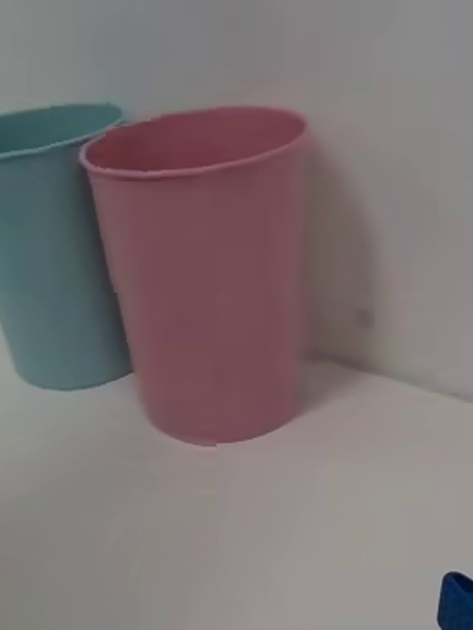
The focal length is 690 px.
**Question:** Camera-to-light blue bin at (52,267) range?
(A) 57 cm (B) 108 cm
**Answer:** A

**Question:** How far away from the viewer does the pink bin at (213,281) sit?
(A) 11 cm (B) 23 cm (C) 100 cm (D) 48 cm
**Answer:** D

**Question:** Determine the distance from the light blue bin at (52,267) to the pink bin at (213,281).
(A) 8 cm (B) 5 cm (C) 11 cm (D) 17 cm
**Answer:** D

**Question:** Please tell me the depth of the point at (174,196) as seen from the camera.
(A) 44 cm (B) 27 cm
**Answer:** A

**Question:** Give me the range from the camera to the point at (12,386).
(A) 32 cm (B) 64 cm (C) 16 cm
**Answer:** B

